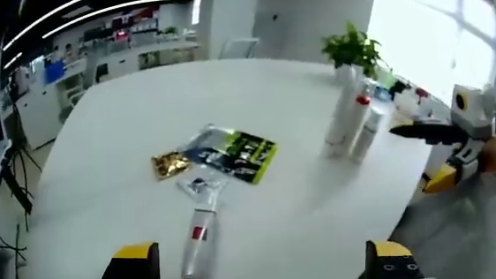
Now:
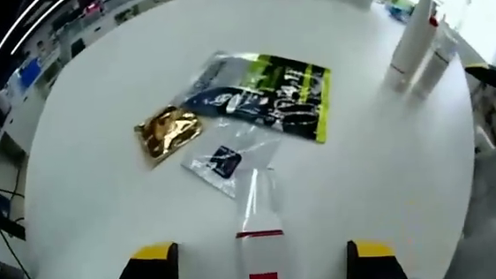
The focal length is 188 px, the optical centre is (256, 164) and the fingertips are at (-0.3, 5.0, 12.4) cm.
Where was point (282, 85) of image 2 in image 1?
[242, 151]
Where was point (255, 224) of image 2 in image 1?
[203, 208]
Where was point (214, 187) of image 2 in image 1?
[190, 195]
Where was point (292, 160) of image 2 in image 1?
[234, 193]
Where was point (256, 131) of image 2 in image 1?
[219, 174]
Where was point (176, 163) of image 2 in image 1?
[173, 181]
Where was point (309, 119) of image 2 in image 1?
[252, 171]
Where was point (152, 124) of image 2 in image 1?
[162, 158]
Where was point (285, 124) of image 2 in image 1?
[237, 173]
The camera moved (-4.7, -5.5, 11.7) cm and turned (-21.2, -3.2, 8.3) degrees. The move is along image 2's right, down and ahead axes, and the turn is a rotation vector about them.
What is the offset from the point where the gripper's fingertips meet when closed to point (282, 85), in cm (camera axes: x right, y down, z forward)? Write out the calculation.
Same point in image 1: (242, 151)
Lens distortion: small
With the camera's turn undone = (242, 151) rotated by (21.2, 3.2, -8.3) degrees = (244, 78)
Disparity in x = 244 - 282 = -38 px
Pixels from centre = 244 - 256 = -12 px
Depth = (focal length × move right - pixels from centre × move ahead) / disparity = (188 × (-4.7) - (-12) × 11.7) / (-38) = (-883.6 - (-140.4)) / (-38) = -743.2 / (-38) = 19.6 cm
Right of the camera ≈ 2.9 cm
Down from the camera ≈ -8.9 cm
Offset = (right, down, depth) - fingertips = (2.9, -8.9, 19.6) - (-0.3, 5.0, 12.4) = (3.2, -13.9, 7.2) cm
Between the fingers? no
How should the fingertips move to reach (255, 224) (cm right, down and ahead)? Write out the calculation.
Same point in image 1: (203, 208)
Lens distortion: small
With the camera's turn undone = (203, 208) rotated by (21.2, 3.2, -8.3) degrees = (217, 144)
Disparity in y = 144 - 224 = -80 px
Pixels from centre = 144 - 164 = -20 px
Depth = (focal length × move down - pixels from centre × move ahead) / disparity = (188 × (-5.5) - (-20) × 11.7) / (-80) = (-1034 - (-234)) / (-80) = -800 / (-80) = 10.0 cm
Right of the camera = (x - centre x) × depth / focal length = (255 - 256) × 10.0 / 188 = -0.1 cm
Down from the camera = (y - centre y) × depth / focal length = (224 - 164) × 10.0 / 188 = 3.2 cm
Offset = (right, down, depth) - fingertips = (-0.1, 3.2, 10.0) - (-0.3, 5.0, 12.4) = (0.2, -1.8, -2.4) cm
Between the fingers? maybe
